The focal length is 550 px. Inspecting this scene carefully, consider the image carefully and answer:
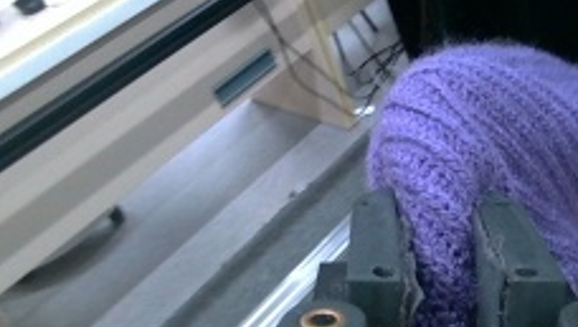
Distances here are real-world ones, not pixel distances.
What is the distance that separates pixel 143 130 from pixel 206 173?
21.63 inches

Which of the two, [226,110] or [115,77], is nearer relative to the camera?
[115,77]

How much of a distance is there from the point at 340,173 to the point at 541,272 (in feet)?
5.329

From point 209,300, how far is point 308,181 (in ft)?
1.544

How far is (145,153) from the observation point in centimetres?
144.9

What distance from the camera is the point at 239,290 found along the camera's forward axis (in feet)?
4.856

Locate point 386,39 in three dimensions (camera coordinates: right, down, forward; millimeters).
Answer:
(398, -499, 2222)

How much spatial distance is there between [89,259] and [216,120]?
663 millimetres

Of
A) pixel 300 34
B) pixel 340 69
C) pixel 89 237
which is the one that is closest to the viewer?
pixel 300 34

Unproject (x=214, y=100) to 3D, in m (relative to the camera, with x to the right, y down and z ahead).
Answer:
(-0.191, -0.166, 1.532)

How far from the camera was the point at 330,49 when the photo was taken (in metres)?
1.744

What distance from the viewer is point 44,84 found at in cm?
122.7

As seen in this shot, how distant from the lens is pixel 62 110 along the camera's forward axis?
0.955m

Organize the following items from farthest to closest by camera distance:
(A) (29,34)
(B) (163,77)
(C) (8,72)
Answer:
(B) (163,77) > (A) (29,34) > (C) (8,72)

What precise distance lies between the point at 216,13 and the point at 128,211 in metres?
1.053

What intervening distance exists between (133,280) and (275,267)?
0.460m

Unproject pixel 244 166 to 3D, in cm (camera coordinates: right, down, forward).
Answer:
(-14.2, 1.1, 191.4)

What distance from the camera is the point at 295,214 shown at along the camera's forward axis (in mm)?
1628

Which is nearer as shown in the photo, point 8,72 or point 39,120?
point 39,120

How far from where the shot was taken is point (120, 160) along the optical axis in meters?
1.412

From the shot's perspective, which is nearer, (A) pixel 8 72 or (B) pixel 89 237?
(A) pixel 8 72

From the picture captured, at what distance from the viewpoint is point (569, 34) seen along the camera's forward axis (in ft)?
4.801

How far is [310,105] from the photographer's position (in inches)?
75.92
